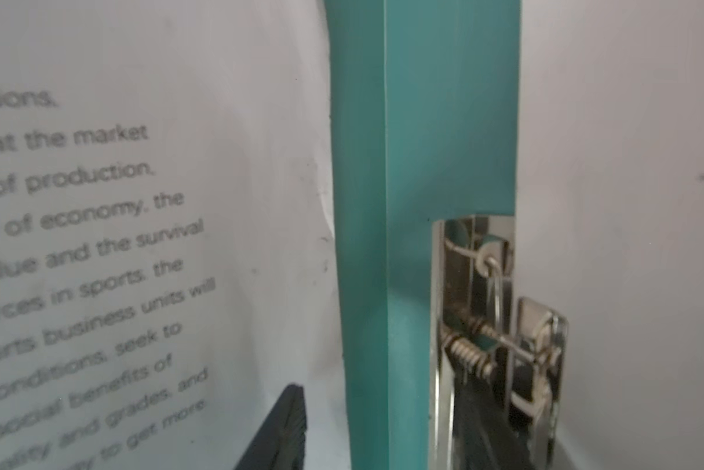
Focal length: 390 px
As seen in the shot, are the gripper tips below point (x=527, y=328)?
Yes
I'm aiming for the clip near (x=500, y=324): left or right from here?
Right
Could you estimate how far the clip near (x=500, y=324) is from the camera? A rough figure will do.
Approximately 9 centimeters
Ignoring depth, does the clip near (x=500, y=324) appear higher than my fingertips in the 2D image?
Yes
